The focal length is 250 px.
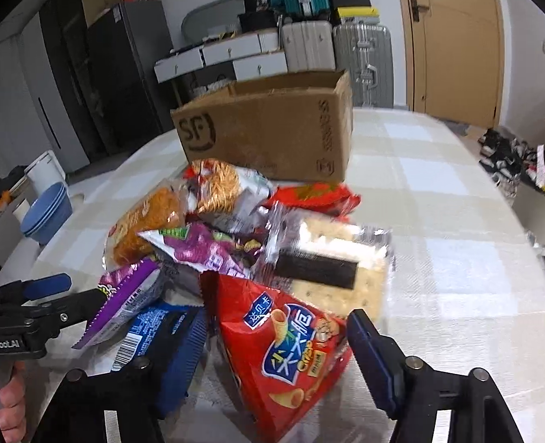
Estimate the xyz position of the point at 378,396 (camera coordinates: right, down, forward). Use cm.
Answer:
(3.7, 6.0, 6.5)

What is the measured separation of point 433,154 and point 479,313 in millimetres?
269

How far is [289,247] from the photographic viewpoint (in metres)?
0.168

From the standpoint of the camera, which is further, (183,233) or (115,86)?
(115,86)

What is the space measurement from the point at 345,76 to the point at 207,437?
0.393 m

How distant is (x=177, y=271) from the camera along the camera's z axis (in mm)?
174

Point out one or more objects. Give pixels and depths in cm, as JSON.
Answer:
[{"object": "cardboard box", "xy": [265, 132], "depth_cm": 27.0}, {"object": "red chip bag", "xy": [289, 359], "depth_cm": 11.0}]

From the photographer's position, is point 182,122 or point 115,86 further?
point 115,86

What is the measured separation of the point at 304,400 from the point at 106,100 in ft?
9.273

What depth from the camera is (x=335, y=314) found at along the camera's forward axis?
146 millimetres

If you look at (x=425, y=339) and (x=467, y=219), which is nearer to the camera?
(x=425, y=339)

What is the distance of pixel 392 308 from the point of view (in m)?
0.160

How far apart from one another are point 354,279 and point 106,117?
113.79 inches

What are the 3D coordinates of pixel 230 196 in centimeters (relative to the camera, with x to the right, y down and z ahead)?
(-3.4, -2.1, 20.2)

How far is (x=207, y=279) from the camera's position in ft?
0.350

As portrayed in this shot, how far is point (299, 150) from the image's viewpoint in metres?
0.271

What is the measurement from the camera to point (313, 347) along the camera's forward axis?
0.119m

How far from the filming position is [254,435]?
109 millimetres
